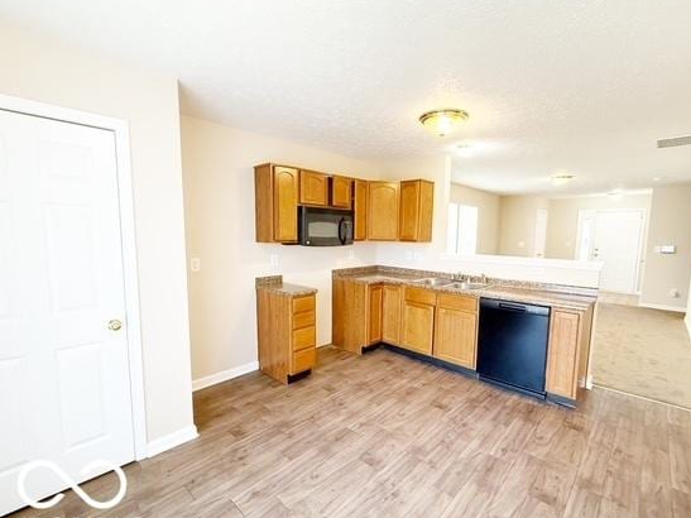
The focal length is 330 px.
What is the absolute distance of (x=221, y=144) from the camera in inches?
128

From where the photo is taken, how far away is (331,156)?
4.21 metres

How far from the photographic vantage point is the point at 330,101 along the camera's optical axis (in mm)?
2577

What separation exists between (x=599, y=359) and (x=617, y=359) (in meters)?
0.22

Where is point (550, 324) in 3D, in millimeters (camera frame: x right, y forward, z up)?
(1826, 2769, -580)

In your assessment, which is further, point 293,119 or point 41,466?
point 293,119

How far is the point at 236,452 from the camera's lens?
7.37 ft

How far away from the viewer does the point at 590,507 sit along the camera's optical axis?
5.61 feet

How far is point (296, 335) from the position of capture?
127 inches

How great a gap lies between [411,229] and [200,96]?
2641mm

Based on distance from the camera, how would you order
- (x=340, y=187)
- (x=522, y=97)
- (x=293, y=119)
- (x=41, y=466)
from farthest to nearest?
(x=340, y=187), (x=293, y=119), (x=522, y=97), (x=41, y=466)

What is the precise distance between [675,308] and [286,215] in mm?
7773

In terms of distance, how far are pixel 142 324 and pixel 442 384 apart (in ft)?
8.76

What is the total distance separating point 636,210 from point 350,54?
9010 mm

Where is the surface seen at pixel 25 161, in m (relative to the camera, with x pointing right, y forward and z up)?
(-1.66, 1.82, 0.51)

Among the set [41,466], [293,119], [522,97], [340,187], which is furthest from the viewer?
[340,187]

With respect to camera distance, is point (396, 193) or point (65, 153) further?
point (396, 193)

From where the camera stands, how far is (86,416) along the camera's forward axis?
2.03 meters

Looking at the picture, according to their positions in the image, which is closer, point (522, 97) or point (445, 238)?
point (522, 97)

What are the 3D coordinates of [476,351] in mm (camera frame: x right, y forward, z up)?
(1366, 3254, -962)

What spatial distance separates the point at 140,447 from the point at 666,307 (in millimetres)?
8761

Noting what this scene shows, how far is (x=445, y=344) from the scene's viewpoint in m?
3.50

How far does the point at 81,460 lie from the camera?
79.4 inches
